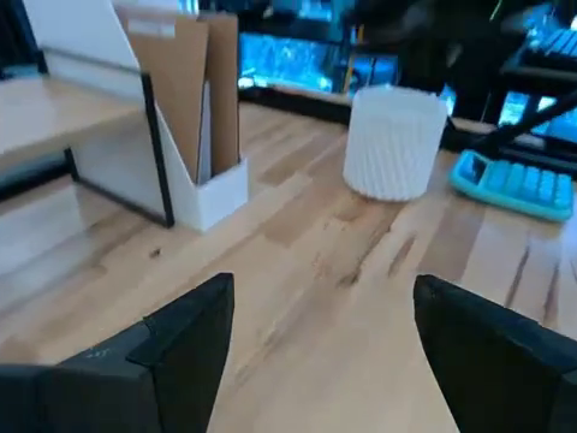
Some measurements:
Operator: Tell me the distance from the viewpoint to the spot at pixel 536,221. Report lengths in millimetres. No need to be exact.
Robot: 508
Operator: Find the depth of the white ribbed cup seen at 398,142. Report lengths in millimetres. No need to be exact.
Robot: 491
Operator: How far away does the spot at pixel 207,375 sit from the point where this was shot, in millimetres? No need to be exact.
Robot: 85
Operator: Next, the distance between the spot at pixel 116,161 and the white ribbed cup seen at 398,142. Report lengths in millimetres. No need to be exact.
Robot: 352
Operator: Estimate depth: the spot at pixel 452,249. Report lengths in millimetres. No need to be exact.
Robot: 453
